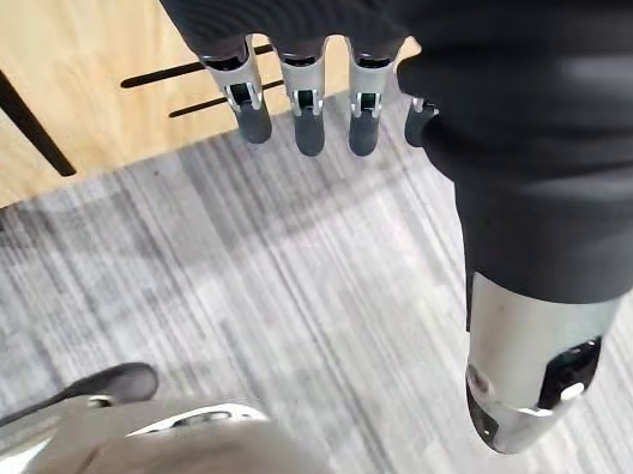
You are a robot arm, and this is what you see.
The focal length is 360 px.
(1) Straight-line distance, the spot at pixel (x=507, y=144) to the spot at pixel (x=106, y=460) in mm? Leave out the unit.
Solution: 211
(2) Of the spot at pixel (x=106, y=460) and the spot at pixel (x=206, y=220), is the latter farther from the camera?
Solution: Yes
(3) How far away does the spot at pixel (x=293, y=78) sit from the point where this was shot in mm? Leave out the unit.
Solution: 143
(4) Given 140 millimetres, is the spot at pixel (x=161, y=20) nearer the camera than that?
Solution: No
